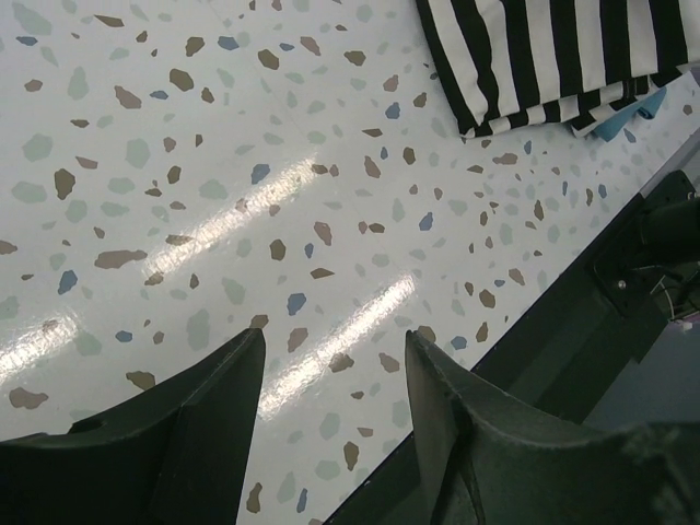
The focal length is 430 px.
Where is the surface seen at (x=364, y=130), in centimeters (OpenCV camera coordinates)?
(0.7, -11.5, 36.3)

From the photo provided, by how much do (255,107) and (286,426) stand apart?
0.241 metres

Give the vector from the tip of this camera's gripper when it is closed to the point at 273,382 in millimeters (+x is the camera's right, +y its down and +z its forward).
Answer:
(-52, 59, 158)

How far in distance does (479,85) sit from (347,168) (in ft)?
0.488

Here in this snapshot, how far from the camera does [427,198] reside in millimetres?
376

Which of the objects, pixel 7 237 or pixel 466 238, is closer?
pixel 7 237

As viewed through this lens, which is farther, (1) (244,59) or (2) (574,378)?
(2) (574,378)

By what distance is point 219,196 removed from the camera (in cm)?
31.2

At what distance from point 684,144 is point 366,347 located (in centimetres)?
48.4

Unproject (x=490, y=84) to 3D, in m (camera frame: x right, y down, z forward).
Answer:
(0.121, -0.164, 0.384)

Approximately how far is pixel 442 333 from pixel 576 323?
0.488 feet

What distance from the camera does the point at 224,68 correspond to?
327 mm

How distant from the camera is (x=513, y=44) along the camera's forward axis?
374mm

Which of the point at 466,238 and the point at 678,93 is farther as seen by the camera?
the point at 678,93

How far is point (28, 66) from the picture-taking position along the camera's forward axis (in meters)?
0.280

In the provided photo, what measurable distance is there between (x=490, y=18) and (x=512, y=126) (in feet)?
0.318

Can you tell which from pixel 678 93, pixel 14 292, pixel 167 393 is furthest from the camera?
pixel 678 93

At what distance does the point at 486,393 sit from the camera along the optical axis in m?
0.090

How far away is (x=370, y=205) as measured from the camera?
35.5 cm

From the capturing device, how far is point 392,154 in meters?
0.370

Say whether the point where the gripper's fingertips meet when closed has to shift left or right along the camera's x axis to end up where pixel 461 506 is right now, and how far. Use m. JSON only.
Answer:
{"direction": "right", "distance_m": 0.027}

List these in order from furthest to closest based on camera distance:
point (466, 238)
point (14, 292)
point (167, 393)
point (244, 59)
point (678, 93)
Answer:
point (678, 93) > point (466, 238) > point (244, 59) > point (14, 292) > point (167, 393)

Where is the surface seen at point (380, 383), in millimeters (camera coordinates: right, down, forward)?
(18, 92, 335)

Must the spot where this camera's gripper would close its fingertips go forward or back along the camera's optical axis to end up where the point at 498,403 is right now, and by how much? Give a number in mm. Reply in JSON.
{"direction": "back", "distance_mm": 64}

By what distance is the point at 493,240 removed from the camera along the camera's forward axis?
395 mm

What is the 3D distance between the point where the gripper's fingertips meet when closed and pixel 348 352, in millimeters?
186

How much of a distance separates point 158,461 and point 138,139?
0.287m
